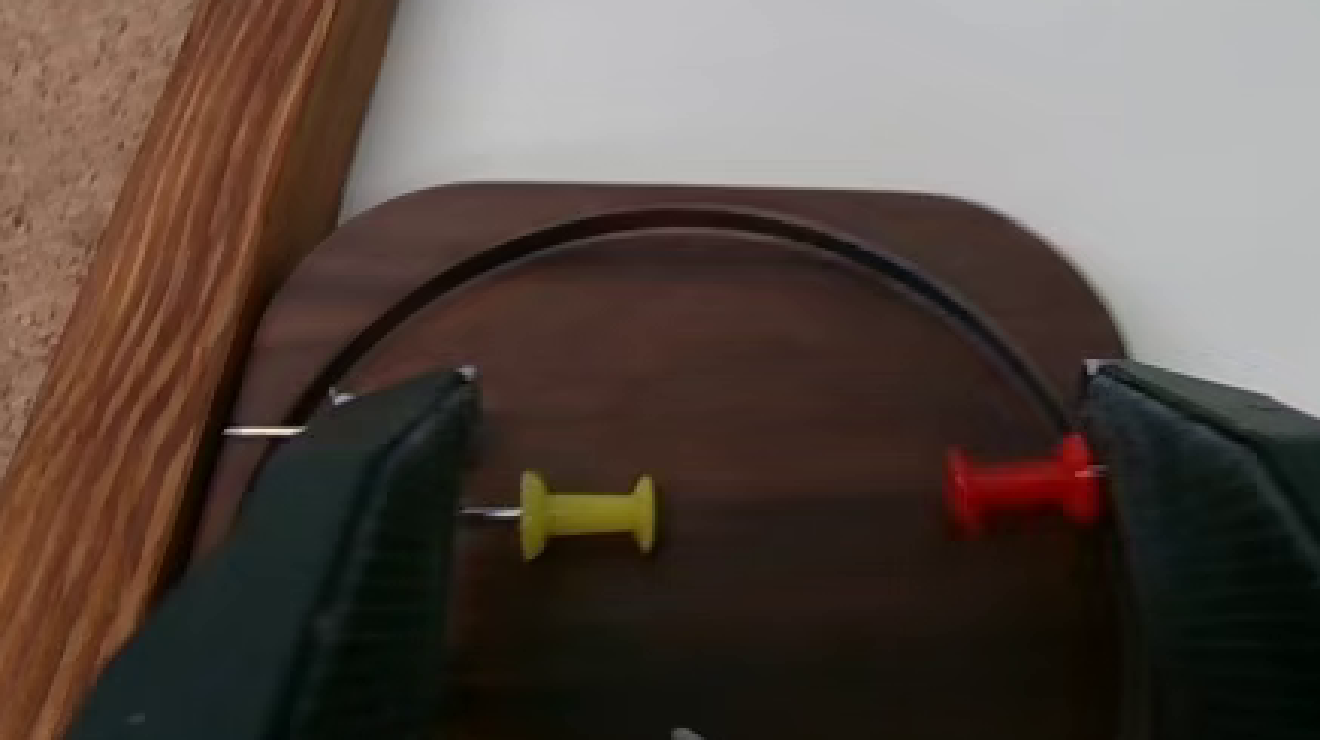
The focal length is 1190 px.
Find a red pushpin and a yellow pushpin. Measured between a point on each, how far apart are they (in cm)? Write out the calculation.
Red pushpin: at (1010, 487), depth ≈ 11.1 cm
Yellow pushpin: at (539, 511), depth ≈ 11.1 cm
Gap across the image ≈ 4.4 cm
Depth gap = 11.1 - 11.1 = 0.0 cm
Straight-line distance = √(gap across the image² + depth gap²) = √(4.4² + 0.0²) = 4.4 cm
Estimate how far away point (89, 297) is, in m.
0.123
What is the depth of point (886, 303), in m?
0.127
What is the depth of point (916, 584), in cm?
10.9
